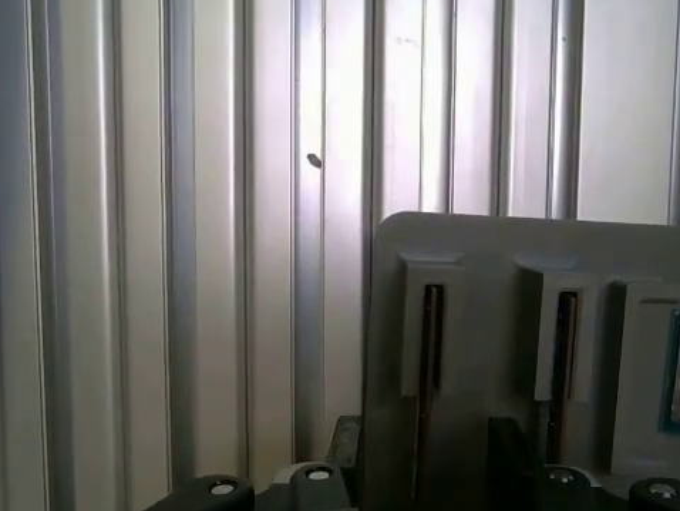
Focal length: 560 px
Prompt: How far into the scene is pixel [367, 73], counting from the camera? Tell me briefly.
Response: The distance from the camera to pixel [367, 73] is 6.9 in.

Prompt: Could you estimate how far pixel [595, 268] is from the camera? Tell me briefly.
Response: The distance from the camera to pixel [595, 268] is 6.4 in.

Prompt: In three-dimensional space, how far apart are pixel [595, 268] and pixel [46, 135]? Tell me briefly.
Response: Pixel [46, 135] lies at a distance from pixel [595, 268] of about 6.8 in.

